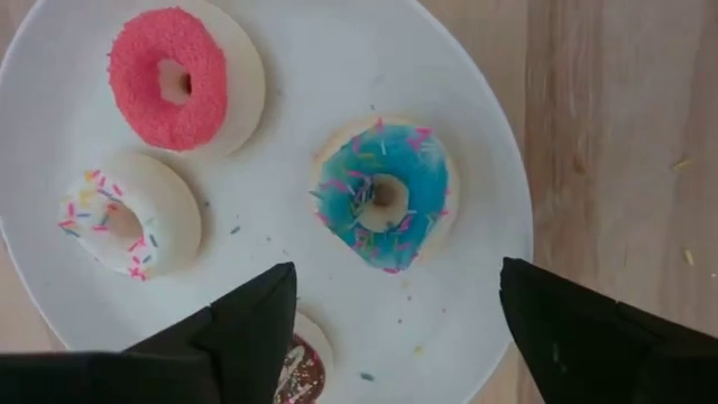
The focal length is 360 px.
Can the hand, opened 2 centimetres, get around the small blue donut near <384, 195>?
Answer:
no
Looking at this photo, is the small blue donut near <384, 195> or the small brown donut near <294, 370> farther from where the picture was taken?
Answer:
the small brown donut
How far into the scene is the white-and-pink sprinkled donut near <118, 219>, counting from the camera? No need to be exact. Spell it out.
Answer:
fourteen centimetres
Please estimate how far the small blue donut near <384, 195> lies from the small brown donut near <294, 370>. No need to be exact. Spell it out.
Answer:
eight centimetres
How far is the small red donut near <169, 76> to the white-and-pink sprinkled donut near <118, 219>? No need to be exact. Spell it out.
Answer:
six centimetres
